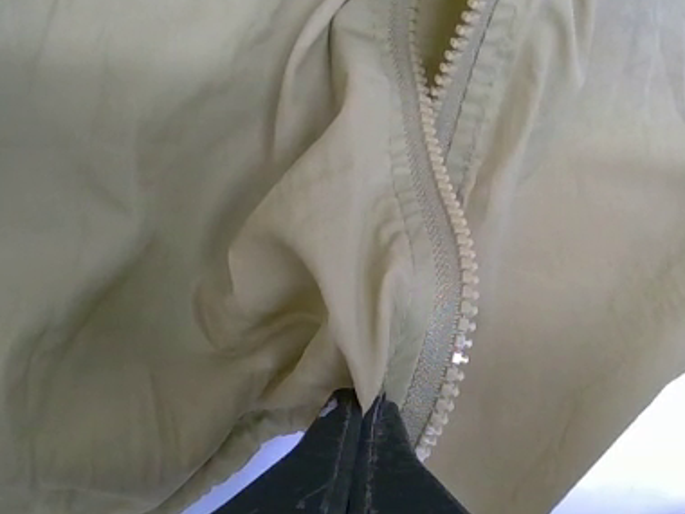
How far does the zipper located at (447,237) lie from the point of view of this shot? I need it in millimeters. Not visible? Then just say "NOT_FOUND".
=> I'd say 162 millimetres.
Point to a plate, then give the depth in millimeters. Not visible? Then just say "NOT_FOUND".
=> NOT_FOUND
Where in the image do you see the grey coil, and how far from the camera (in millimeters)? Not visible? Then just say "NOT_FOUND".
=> NOT_FOUND
